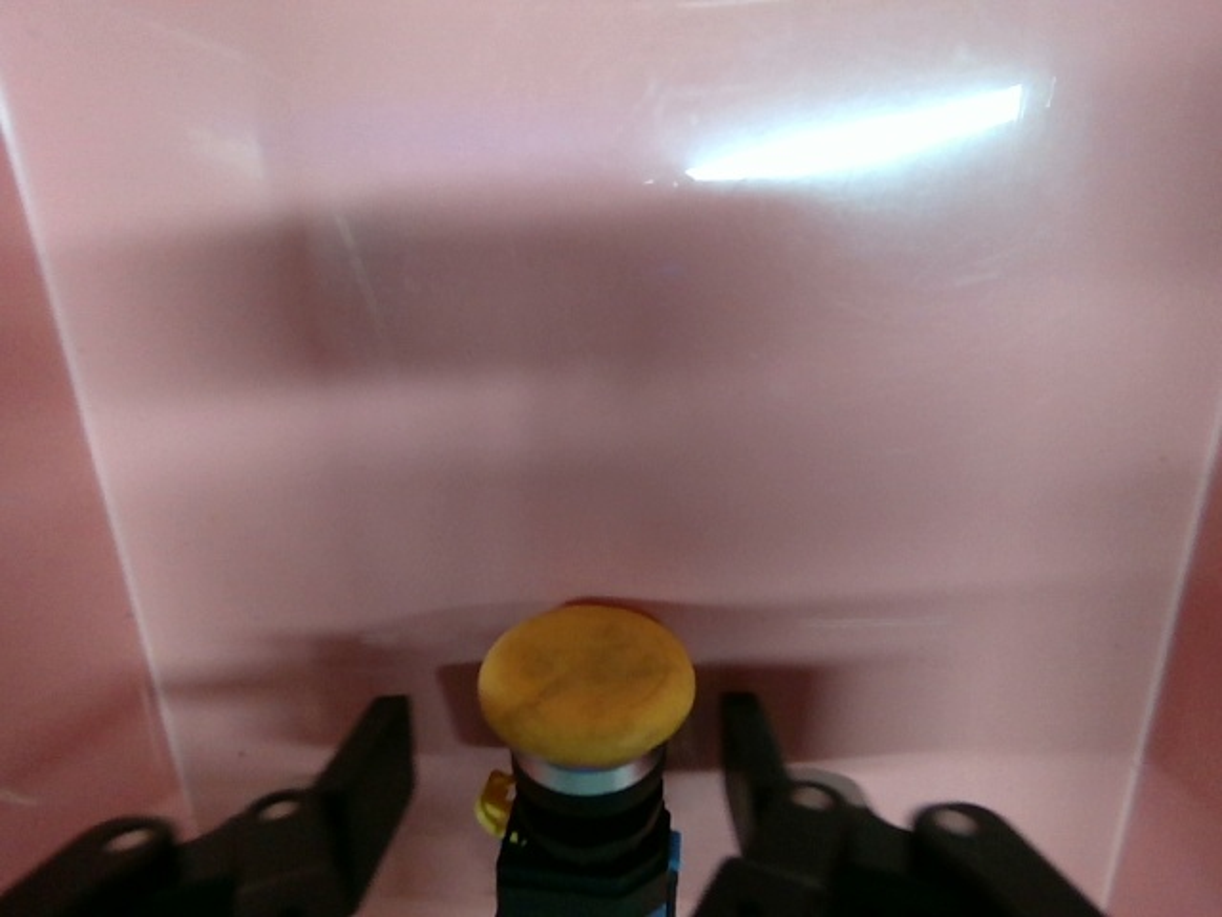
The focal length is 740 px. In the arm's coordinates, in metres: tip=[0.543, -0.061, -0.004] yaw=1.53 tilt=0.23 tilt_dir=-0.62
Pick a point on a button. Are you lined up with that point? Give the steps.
Button: at (583, 692)
Spot straight below the gripper: (567, 730)
Gap right in the picture ≈ 0.008 m
Gap up in the picture ≈ 0.027 m
Picture right, in the arm's axes = (cos(yaw), sin(yaw)) = (cos(1.53), sin(1.53)) = (0.041, 0.999)
Picture up, in the arm's axes = (-sin(yaw), cos(yaw)) = (-0.999, 0.041)
Move = gap right · picture right + gap up · picture up = 0.008 · (0.041, 0.999) + 0.027 · (-0.999, 0.041) = (-0.027, 0.009) m
Target = tip + move = (0.543, -0.061) + (-0.027, 0.009) = (0.516, -0.052) m
Length of the move = √((-0.027)² + 0.009²) = 0.028 m
Lined up (within 0.02 m)? 0.028 ≥ 0.02, so no
